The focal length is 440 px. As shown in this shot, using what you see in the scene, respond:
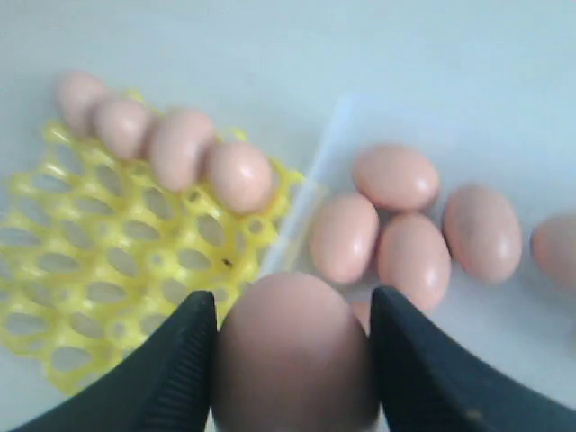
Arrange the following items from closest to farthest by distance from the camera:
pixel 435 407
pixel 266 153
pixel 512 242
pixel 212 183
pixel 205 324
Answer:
pixel 435 407, pixel 205 324, pixel 512 242, pixel 212 183, pixel 266 153

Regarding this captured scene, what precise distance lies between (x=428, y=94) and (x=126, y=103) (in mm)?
223

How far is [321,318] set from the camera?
10.5 centimetres

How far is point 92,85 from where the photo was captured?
12.92 inches

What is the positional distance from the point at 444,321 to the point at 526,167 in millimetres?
122

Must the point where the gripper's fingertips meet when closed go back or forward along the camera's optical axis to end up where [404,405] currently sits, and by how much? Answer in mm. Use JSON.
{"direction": "back", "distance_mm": 29}

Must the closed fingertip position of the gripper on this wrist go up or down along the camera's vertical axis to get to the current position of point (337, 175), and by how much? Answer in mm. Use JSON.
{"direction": "up", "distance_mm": 50}

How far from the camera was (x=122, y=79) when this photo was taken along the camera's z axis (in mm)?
413

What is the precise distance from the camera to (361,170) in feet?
0.96

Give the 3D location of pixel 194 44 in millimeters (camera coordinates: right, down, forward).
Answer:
(-84, -140, 408)

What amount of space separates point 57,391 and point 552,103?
1.338 ft

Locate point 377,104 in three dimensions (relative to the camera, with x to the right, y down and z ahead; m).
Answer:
(0.071, -0.073, 0.348)

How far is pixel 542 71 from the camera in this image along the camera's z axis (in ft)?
1.08

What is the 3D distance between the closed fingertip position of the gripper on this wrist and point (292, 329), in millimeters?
19

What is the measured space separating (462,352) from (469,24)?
0.34 meters

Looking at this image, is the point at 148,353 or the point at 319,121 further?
the point at 319,121

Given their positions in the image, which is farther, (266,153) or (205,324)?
(266,153)

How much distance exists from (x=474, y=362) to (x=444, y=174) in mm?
255

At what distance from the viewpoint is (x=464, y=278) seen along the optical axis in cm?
28.9

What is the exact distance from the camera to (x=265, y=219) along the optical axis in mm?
287

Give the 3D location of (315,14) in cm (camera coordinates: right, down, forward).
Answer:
(2.5, -16.0, 38.9)

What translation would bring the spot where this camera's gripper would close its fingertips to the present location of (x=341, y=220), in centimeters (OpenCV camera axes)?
(3.3, -1.9, 15.8)

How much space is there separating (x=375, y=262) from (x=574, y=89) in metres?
0.19

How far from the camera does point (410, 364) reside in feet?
0.28

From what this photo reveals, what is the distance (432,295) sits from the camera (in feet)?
0.83

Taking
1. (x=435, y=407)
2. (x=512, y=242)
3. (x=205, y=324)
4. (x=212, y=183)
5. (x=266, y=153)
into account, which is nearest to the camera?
(x=435, y=407)

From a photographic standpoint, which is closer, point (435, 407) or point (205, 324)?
point (435, 407)
